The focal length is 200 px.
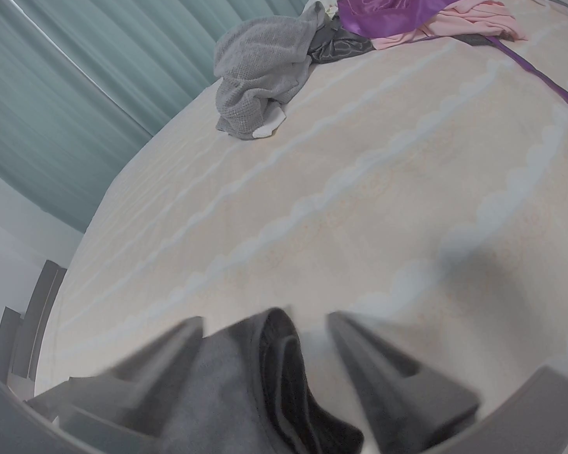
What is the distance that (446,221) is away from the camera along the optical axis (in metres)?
0.090

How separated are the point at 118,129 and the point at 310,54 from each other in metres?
1.578

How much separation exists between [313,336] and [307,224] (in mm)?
68

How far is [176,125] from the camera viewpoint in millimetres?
665

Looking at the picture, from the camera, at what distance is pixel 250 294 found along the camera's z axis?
0.126 meters

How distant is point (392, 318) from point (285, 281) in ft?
0.201

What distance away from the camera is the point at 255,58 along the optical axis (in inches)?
8.38

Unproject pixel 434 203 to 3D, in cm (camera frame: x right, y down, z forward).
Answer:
(8.2, -1.2, 9.8)

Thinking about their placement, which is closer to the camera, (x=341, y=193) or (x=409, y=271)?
(x=409, y=271)

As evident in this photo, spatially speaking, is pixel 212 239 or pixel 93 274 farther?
pixel 93 274

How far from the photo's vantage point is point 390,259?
0.318 feet

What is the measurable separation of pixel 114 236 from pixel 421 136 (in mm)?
535

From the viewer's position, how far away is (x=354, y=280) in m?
0.101

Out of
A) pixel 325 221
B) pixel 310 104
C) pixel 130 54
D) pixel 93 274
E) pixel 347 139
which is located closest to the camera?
pixel 325 221

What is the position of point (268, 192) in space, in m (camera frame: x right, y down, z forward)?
(-0.013, -0.029, 0.168)

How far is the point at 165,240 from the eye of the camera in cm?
21.8

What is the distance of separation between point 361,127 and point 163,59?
145.4cm

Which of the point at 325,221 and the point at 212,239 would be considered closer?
the point at 325,221

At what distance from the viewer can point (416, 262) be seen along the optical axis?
9.0 cm

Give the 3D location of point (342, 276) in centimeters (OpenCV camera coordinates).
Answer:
(3.1, 2.6, 10.5)

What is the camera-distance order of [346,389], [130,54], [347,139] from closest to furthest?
[346,389] → [347,139] → [130,54]

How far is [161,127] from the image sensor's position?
3.959 feet

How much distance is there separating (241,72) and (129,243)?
0.314m
